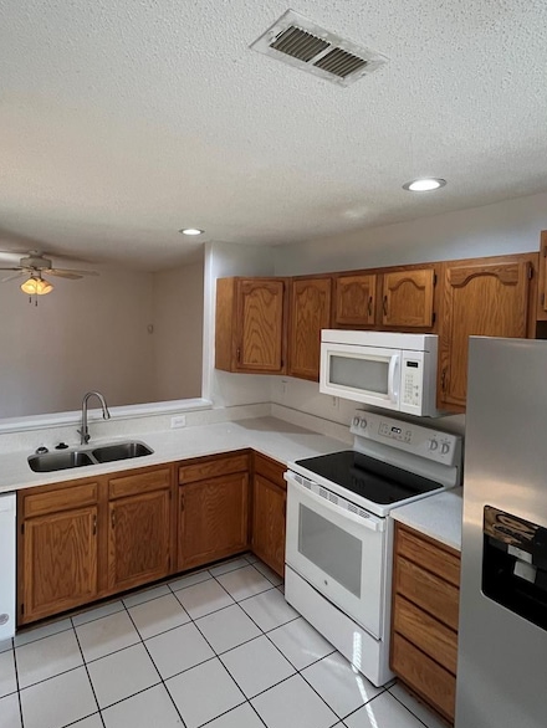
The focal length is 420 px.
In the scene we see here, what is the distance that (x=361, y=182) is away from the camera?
1883mm

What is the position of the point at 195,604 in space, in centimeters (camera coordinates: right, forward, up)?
(-48, 264, -141)

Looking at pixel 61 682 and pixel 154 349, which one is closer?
pixel 61 682

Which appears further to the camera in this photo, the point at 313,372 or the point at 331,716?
the point at 313,372

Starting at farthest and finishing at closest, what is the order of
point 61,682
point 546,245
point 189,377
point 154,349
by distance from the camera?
point 154,349 > point 189,377 > point 61,682 > point 546,245

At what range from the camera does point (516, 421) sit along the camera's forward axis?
147cm

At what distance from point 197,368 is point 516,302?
12.3ft

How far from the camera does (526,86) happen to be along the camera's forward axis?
1.10 m

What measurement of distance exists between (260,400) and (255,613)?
167cm

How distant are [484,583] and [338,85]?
66.4 inches

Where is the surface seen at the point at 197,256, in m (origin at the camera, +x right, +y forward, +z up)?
(-0.83, 4.39, 1.17)

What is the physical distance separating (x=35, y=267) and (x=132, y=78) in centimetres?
301

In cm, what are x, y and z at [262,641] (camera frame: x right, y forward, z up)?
(-7, 238, -145)

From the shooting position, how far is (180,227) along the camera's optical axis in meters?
2.87

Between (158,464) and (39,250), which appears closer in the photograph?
(158,464)

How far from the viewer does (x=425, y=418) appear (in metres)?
2.40

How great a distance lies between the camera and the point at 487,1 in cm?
78

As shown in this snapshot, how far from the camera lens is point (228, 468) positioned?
9.62ft

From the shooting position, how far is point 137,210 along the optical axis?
237 centimetres

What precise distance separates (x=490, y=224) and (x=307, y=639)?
241 cm

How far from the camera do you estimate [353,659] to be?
224cm

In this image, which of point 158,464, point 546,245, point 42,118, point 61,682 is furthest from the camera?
point 158,464

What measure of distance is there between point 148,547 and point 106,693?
2.48 feet
